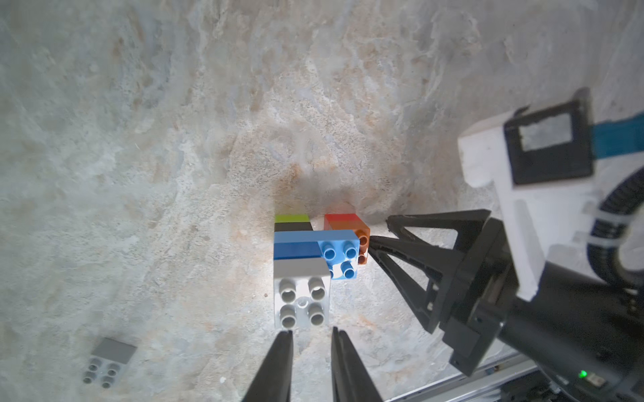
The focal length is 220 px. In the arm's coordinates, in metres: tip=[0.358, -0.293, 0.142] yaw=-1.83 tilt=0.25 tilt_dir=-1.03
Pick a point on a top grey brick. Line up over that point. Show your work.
Top grey brick: at (301, 299)
Going straight down, the gripper lands at: (305, 300)
Error right in the picture ~ -0.002 m
Error up in the picture ~ 0.000 m
Picture right, in the arm's axes = (cos(yaw), sin(yaw)) = (cos(-1.83), sin(-1.83)) = (-0.256, -0.967)
Picture up, in the arm's axes = (-sin(yaw), cos(yaw)) = (0.967, -0.256)
Move = error right * picture right + error up * picture up = -0.002 * (-0.256, -0.967) + 0.000 * (0.967, -0.256) = (0.001, 0.002) m
Goal = tip + move = (0.358, -0.293) + (0.001, 0.002) = (0.359, -0.291) m
Length of the move = sqrt(0.001**2 + 0.002**2) = 0.002 m
Lined up to begin with (within 0.02 m)? 0.002 < 0.02, so yes
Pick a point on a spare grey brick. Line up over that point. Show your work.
Spare grey brick: at (110, 358)
Going straight down, the gripper lands at: (305, 300)
Error right in the picture ~ -0.171 m
Error up in the picture ~ -0.106 m
Picture right, in the arm's axes = (cos(yaw), sin(yaw)) = (cos(-1.83), sin(-1.83)) = (-0.256, -0.967)
Picture up, in the arm's axes = (-sin(yaw), cos(yaw)) = (0.967, -0.256)
Move = error right * picture right + error up * picture up = -0.171 * (-0.256, -0.967) + (-0.106) * (0.967, -0.256) = (-0.059, 0.192) m
Goal = tip + move = (0.358, -0.293) + (-0.059, 0.192) = (0.299, -0.101) m
Length of the move = sqrt((-0.059)**2 + 0.192**2) = 0.201 m
Lined up to begin with (within 0.02 m)? 0.201 >= 0.02, so no
